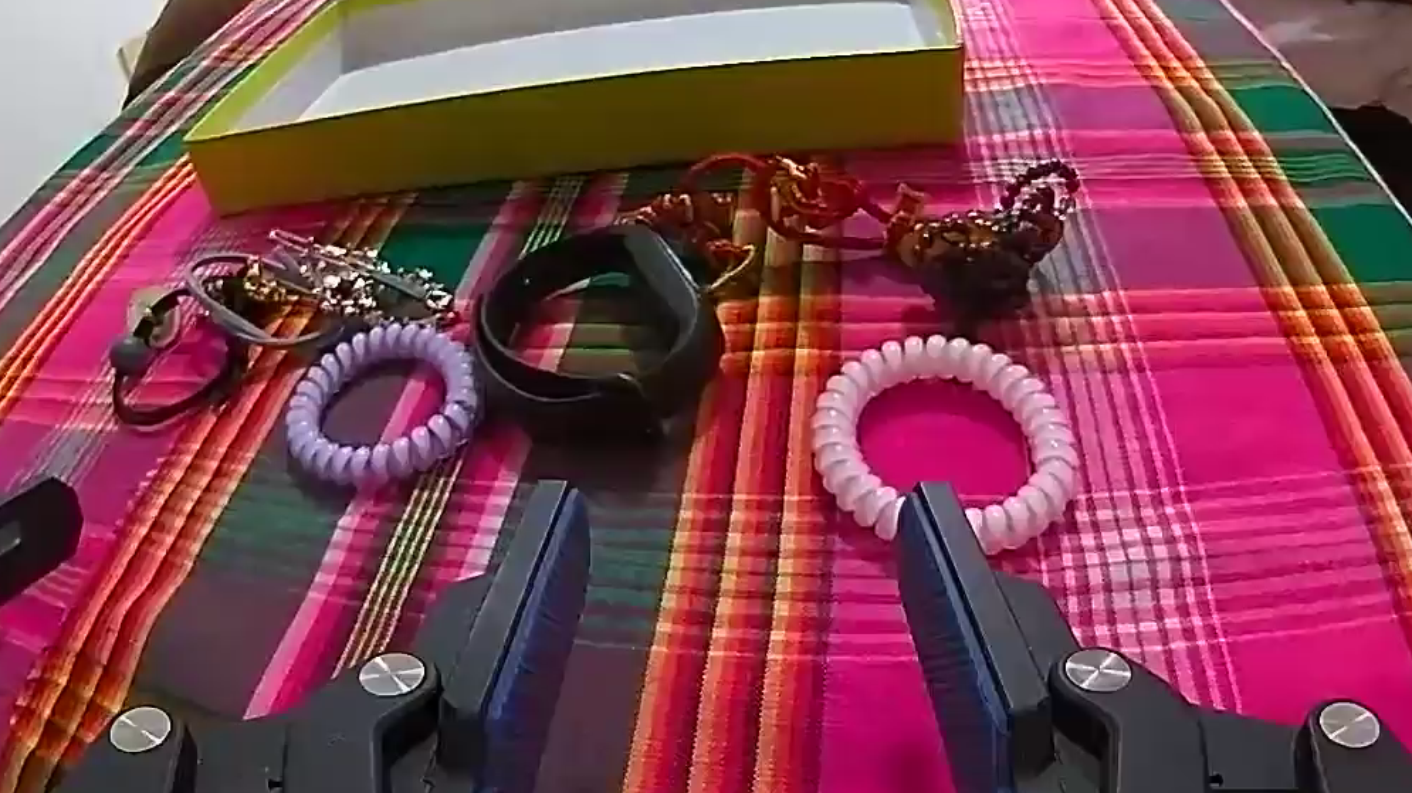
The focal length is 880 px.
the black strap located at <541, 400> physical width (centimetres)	5.4
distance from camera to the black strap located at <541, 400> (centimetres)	17.9
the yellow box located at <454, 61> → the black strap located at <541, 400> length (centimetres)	25.1
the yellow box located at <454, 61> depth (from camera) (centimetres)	37.7
